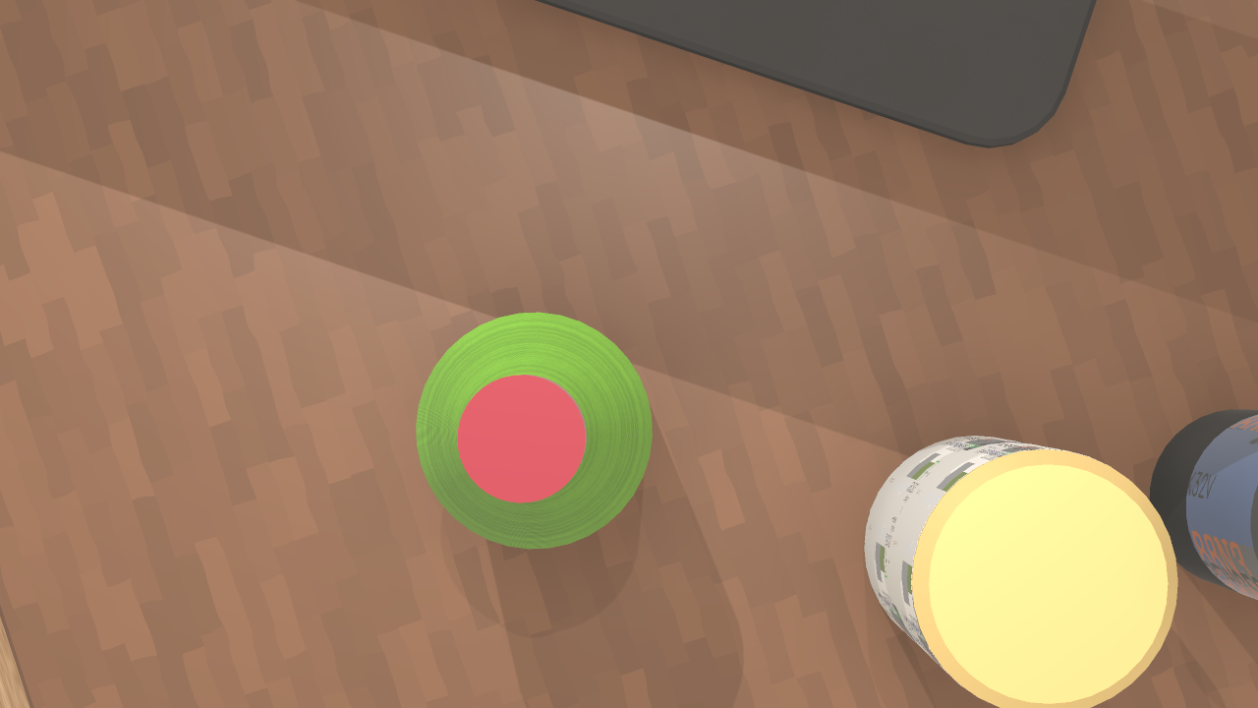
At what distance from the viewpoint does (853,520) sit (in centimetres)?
60.5

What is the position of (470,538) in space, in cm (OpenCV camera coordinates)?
(-5.4, 6.2, 60.5)

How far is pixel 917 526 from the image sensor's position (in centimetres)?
50.9

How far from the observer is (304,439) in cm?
60.6

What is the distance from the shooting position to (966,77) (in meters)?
0.60

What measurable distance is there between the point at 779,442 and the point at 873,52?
134mm

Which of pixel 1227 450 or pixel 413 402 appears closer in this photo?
pixel 1227 450

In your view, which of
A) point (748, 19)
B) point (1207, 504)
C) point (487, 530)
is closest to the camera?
point (487, 530)

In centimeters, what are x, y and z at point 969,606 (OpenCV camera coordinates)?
(9.4, 7.0, 49.5)

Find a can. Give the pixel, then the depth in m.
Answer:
(1023, 570), 0.495 m

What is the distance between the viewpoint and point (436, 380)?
47.1 centimetres

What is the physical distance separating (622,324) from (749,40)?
10.3 cm

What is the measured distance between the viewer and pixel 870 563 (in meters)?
0.59

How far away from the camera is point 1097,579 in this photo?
19.50 inches

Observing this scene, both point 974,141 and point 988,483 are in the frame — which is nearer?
point 988,483

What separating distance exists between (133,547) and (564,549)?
14.6 cm

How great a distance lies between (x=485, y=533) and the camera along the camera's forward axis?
1.553 feet

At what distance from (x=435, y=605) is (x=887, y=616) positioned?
0.15 meters
